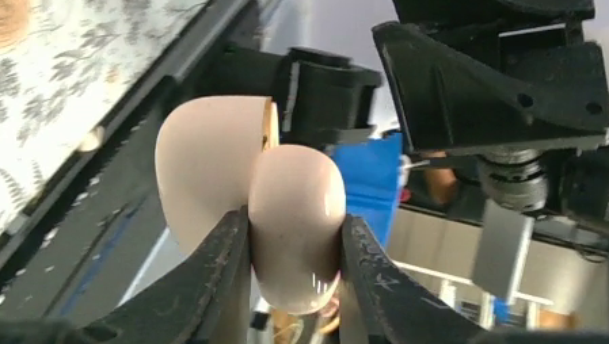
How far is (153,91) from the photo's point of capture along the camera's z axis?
46.1 centimetres

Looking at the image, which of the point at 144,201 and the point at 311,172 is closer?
the point at 311,172

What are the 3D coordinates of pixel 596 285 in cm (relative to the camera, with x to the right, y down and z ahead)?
(234.7, 90.9, 472.1)

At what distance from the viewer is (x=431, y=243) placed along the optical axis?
16.112 feet

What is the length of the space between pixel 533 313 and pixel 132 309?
4956mm

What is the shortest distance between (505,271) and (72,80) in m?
0.942

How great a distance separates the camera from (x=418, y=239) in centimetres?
497.5

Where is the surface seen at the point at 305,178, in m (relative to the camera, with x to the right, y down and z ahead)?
(0.000, 0.001, 0.124)

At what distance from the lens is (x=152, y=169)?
0.472 m

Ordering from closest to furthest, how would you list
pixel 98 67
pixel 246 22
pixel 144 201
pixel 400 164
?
pixel 98 67
pixel 144 201
pixel 246 22
pixel 400 164

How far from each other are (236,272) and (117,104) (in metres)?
0.339

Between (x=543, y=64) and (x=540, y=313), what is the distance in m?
4.747

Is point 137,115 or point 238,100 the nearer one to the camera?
point 238,100

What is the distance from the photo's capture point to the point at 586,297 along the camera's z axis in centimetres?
467.6

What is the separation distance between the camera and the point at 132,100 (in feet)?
1.422

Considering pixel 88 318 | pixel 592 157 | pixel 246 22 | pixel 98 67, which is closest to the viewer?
pixel 592 157

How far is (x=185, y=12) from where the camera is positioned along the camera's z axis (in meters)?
0.472

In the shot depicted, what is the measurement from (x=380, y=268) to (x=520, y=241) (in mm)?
1051

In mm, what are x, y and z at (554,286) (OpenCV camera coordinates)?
(2002, 917, 4713)

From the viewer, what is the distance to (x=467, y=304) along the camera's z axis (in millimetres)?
4557

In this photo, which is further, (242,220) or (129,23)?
(129,23)

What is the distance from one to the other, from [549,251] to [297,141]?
4.886 metres

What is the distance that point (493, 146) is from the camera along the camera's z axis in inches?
11.82
